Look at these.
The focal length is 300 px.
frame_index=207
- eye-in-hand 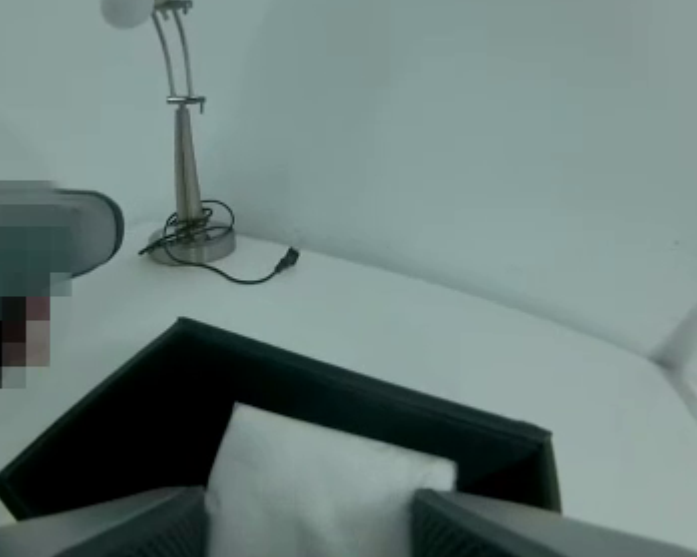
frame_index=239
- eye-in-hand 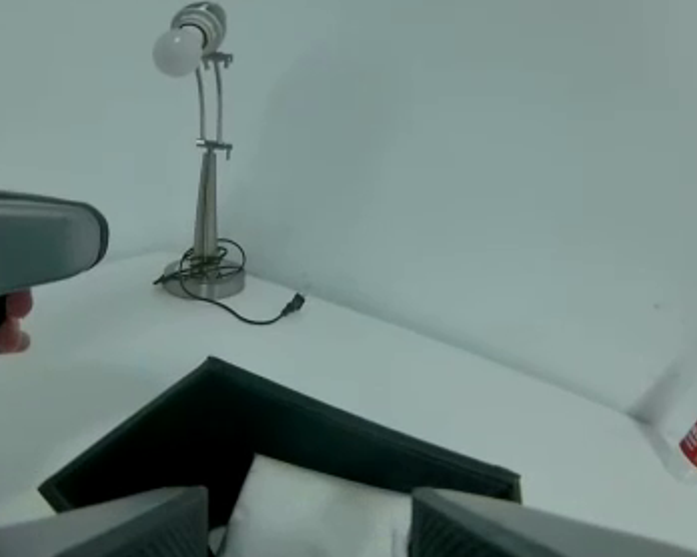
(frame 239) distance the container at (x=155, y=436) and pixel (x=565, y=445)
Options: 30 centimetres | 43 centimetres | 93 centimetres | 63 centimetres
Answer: 43 centimetres
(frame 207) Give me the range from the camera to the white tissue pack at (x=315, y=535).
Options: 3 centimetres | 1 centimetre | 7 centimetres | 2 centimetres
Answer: 7 centimetres
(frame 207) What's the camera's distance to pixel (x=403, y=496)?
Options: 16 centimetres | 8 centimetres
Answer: 8 centimetres
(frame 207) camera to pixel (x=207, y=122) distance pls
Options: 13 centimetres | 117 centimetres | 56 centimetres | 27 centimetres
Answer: 56 centimetres
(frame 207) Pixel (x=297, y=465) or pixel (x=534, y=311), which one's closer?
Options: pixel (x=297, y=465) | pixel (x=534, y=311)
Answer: pixel (x=297, y=465)
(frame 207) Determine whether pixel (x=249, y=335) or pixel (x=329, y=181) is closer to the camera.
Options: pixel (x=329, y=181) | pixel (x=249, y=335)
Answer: pixel (x=249, y=335)
